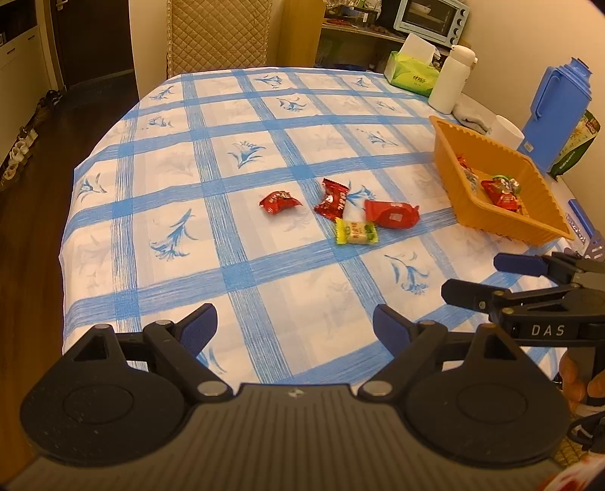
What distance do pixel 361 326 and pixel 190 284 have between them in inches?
6.44

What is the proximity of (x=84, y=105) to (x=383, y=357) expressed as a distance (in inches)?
106.96

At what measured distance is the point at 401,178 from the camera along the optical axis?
0.387 m

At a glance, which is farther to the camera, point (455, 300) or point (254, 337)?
point (254, 337)

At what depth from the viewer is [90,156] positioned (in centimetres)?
33.2

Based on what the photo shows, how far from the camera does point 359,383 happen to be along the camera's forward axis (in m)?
0.216

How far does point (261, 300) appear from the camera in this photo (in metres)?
0.250

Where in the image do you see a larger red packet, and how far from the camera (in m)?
(392, 214), 0.308 m

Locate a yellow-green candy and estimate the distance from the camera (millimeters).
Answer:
(356, 231), 297 millimeters

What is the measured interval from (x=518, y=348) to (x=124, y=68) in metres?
3.169

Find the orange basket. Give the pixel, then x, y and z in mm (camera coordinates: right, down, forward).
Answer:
(480, 217), at (250, -29, 321)

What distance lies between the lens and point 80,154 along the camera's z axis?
1.367 m

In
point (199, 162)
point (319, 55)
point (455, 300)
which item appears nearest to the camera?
point (455, 300)

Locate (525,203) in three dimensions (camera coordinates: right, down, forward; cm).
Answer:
(45.5, -7.1, 41.7)

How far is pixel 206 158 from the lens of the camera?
0.352m

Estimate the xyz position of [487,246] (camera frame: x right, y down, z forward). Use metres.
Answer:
(0.275, 0.011, 0.336)

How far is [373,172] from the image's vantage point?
383 mm

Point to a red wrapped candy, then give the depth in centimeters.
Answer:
(333, 199), 31.5 centimeters

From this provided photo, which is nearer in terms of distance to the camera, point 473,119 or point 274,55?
point 473,119

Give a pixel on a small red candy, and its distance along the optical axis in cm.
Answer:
(280, 201), 30.1 cm

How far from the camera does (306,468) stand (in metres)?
0.038

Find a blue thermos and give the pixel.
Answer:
(559,110)

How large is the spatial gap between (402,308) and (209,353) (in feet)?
0.619
